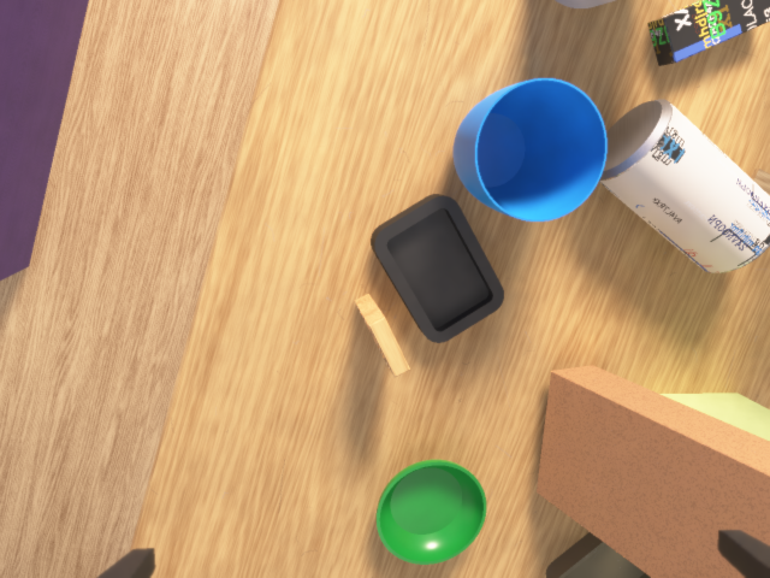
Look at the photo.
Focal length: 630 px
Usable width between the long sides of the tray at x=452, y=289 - 49 millimetres
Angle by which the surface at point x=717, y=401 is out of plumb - 0 degrees
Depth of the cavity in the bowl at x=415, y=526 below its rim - 18 millimetres
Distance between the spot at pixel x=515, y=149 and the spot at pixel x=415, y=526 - 297 millimetres
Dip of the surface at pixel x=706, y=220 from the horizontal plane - 30 degrees
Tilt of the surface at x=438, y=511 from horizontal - 0 degrees
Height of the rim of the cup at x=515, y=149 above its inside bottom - 86 millimetres
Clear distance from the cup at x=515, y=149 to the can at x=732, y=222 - 31 millimetres
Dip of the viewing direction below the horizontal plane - 74 degrees
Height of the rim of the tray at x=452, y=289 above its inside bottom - 10 millimetres
